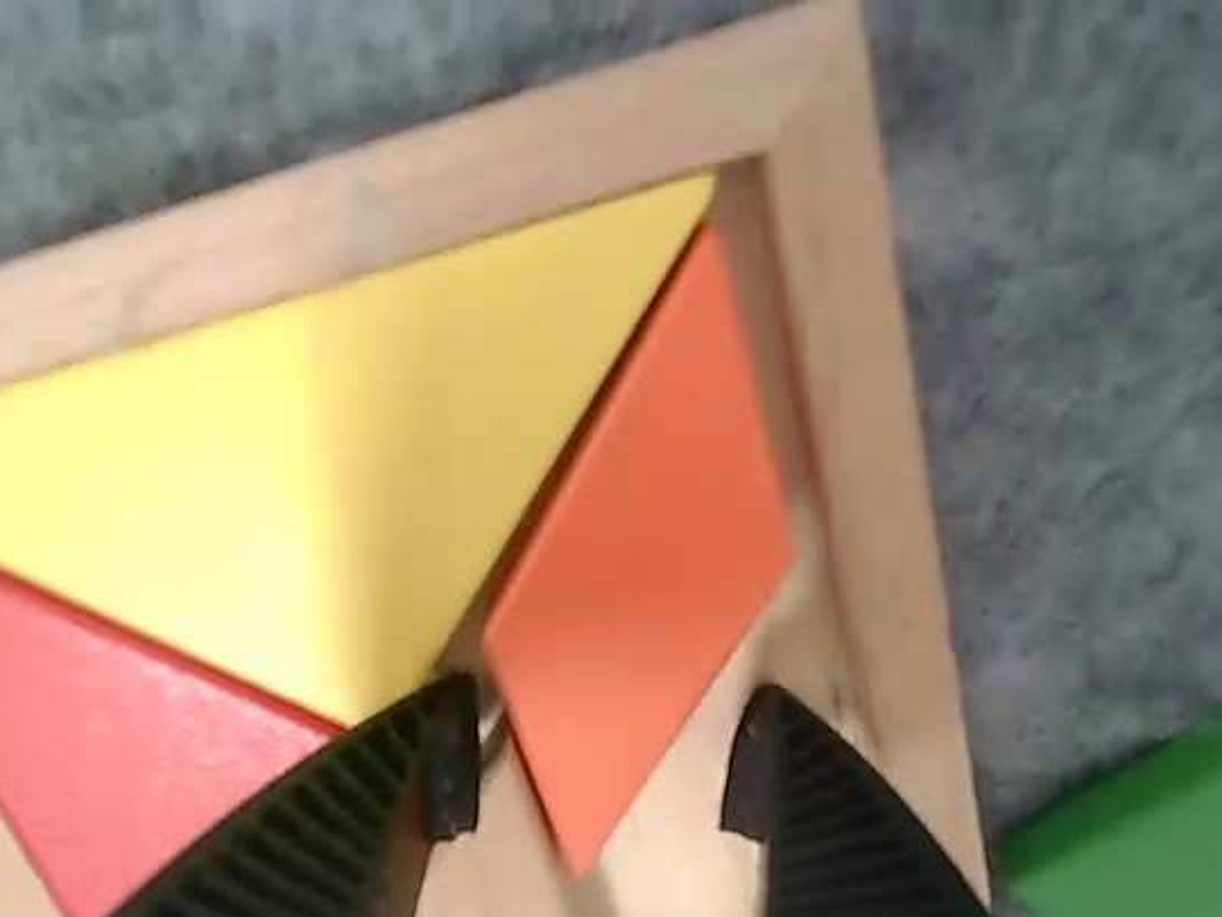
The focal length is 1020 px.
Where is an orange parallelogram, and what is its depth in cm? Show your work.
Position in the image: (646, 612)
Opposite edges: (554, 498), (760, 616)
Apparent size = sqrt((760 - 554)**2 + (616 - 498)**2) = 237 px
True size ~ 2.7 cm
Depth = focal length * true size / apparent size = 1020 * 2.7 / 237 = 11.6 cm
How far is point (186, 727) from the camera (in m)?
0.117
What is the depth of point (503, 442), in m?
0.103
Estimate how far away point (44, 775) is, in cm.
12.0
